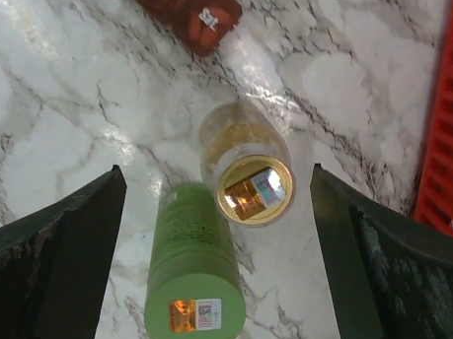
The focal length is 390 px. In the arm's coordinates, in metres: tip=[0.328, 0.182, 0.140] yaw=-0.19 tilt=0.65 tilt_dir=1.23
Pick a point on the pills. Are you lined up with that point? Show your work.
Pills: at (228, 132)
Spot straight below the gripper: (203, 115)
Gap right in the image ≈ 0.011 m
Gap up in the image ≈ 0.002 m
Image right, in the arm's axes = (cos(yaw), sin(yaw)) = (cos(-0.19), sin(-0.19)) = (0.982, -0.189)
Image up, in the arm's axes = (-sin(yaw), cos(yaw)) = (0.189, 0.982)
Move = gap right × image right + gap up × image up = 0.011 × (0.982, -0.189) + 0.002 × (0.189, 0.982) = (0.011, 0.000) m
Goal = tip + move = (0.328, 0.182) + (0.011, 0.000) = (0.339, 0.182) m
Length of the move = √(0.011² + 0.000²) = 0.011 m
Lined up (within 0.02 m)? 0.011 < 0.02, so yes
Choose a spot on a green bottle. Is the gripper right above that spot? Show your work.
Green bottle: at (193, 282)
Spot straight below the gripper: (203, 115)
Gap right in the image ≈ -0.010 m
Gap up in the image ≈ -0.058 m
Image right, in the arm's axes = (cos(yaw), sin(yaw)) = (cos(-0.19), sin(-0.19)) = (0.982, -0.189)
Image up, in the arm's axes = (-sin(yaw), cos(yaw)) = (0.189, 0.982)
Move = gap right × image right + gap up × image up = -0.010 × (0.982, -0.189) + (-0.058) × (0.189, 0.982) = (-0.021, -0.055) m
Goal = tip + move = (0.328, 0.182) + (-0.021, -0.055) = (0.307, 0.127) m
Length of the move = √((-0.021)² + (-0.055)²) = 0.059 m
Lined up (within 0.02 m)? 0.059 ≥ 0.02, so no
